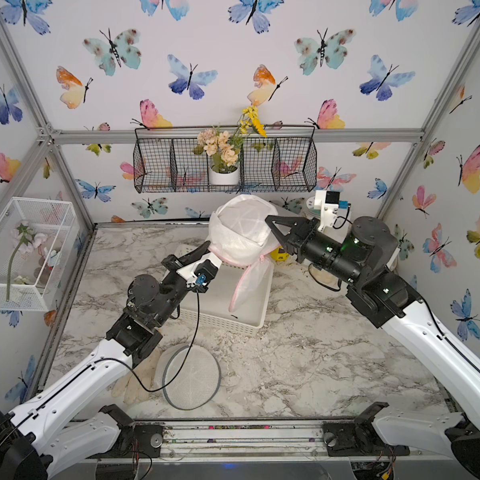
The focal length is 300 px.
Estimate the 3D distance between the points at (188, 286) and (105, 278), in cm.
57.6
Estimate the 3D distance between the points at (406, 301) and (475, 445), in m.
0.20
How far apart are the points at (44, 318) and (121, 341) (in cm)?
59.3
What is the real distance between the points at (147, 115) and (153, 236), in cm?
45.0
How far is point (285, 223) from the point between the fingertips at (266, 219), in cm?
4.0
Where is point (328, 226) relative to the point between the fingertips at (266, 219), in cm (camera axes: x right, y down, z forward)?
11.4, 1.8, -3.3
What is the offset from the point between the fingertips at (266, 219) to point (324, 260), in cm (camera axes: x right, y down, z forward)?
9.3, 8.2, -7.2
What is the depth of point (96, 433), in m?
0.58
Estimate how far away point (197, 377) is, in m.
0.81
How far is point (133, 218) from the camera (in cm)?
127.3
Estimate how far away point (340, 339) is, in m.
0.93
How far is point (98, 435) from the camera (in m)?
0.58
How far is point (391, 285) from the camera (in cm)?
49.2
